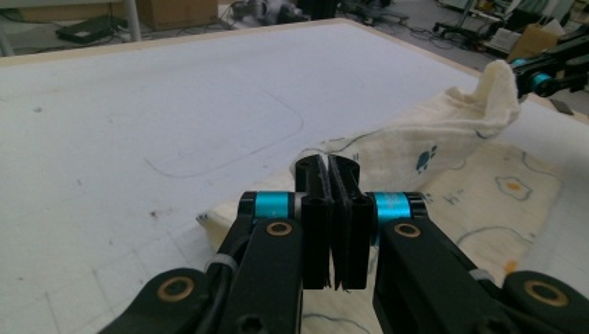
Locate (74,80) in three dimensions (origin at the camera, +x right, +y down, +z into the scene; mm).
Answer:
(-211, -83, 286)

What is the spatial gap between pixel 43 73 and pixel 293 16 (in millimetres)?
2301

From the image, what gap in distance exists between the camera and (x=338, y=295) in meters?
0.16

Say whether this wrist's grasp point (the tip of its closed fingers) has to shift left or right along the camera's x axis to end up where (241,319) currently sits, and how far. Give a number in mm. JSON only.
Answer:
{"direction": "left", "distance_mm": 18}

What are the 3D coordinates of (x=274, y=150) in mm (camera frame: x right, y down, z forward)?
(-17, -13, 250)

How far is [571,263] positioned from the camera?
0.674 feet

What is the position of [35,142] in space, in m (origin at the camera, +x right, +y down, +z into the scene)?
(-0.188, -0.018, 0.216)

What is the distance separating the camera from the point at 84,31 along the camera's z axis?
1.81m

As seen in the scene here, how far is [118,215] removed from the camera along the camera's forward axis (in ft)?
0.59

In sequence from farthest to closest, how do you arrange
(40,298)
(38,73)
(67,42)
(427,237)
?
1. (67,42)
2. (38,73)
3. (40,298)
4. (427,237)

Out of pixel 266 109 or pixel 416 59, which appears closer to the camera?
pixel 266 109

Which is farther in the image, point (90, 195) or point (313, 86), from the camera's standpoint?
point (313, 86)

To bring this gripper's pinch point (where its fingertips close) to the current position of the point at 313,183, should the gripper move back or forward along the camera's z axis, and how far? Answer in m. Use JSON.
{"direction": "back", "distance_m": 0.023}

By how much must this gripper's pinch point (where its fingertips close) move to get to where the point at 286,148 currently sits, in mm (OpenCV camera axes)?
(-16, -23, 141)

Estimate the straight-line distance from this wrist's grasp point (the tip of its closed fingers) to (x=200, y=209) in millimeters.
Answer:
107

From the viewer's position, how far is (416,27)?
11.024 ft

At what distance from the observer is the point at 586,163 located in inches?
12.34

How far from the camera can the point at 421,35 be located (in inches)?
123.30

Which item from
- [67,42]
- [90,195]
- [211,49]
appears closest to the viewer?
[90,195]

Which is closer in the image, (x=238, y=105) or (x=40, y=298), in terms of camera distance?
(x=40, y=298)

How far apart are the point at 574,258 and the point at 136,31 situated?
6.655 feet

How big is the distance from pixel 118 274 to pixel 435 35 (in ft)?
12.30

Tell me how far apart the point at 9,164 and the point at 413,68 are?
18.42 inches

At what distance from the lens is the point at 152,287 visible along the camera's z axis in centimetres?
5.5

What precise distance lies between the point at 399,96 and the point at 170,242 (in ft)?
1.01

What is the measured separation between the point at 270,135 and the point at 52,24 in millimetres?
2420

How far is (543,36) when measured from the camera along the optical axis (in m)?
2.39
